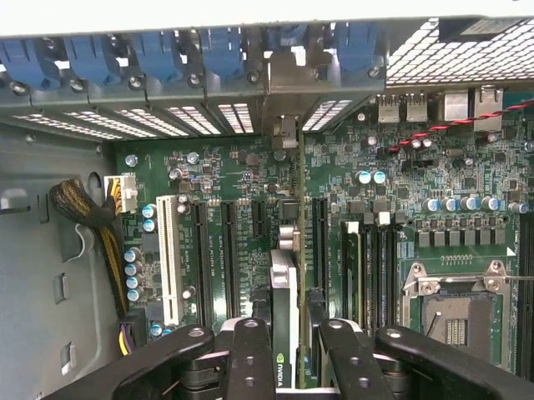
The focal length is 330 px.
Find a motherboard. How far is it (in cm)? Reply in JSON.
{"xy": [412, 231], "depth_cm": 22.6}
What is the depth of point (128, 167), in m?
0.223
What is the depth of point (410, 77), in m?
0.173
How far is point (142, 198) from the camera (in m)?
0.224
